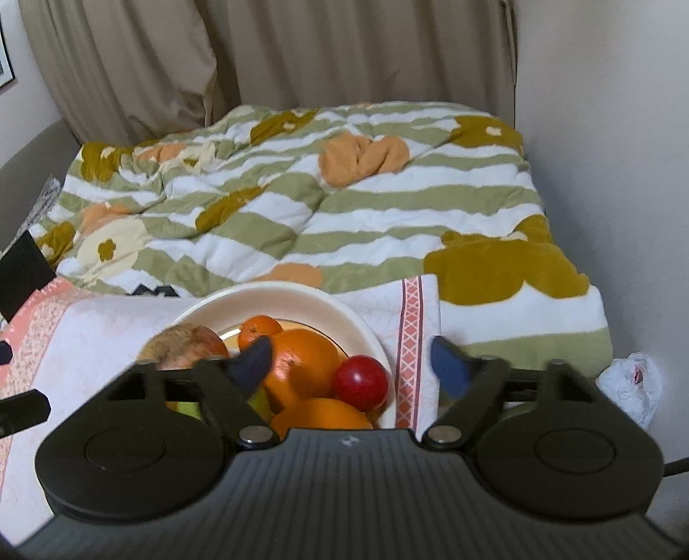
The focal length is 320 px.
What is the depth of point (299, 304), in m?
0.240
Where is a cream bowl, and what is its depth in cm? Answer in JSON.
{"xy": [302, 297], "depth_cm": 23.8}
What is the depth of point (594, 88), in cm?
45.0
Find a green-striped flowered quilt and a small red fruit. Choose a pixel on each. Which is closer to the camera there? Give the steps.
Green-striped flowered quilt: at (345, 203), depth: about 67.9 cm
Small red fruit: at (360, 381), depth: about 16.3 cm
Depths: 16.3 < 67.9
Closer: small red fruit
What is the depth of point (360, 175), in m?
0.718
